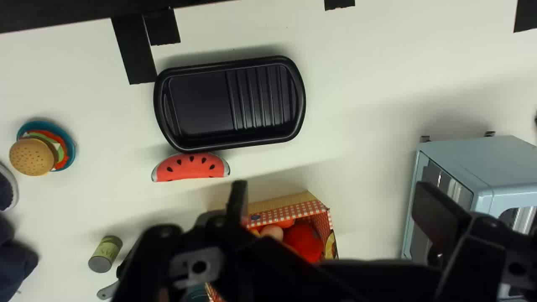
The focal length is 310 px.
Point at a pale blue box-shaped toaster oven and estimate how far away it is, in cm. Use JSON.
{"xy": [499, 164], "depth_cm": 51.4}
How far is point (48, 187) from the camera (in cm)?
59.6
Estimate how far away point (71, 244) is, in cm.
65.4
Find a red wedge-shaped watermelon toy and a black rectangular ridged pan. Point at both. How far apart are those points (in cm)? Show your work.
Red wedge-shaped watermelon toy: pixel (190, 168), depth ≈ 54.4 cm
Black rectangular ridged pan: pixel (197, 105), depth ≈ 55.1 cm
Offset in the image plane ≈ 11.4 cm
Depth offset = 55.1 - 54.4 = 0.7 cm
Distance = sqrt(offset in the image plane^2 + depth offset^2) = sqrt(11.4^2 + 0.7^2) = 11.4 cm
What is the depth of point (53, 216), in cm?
62.2
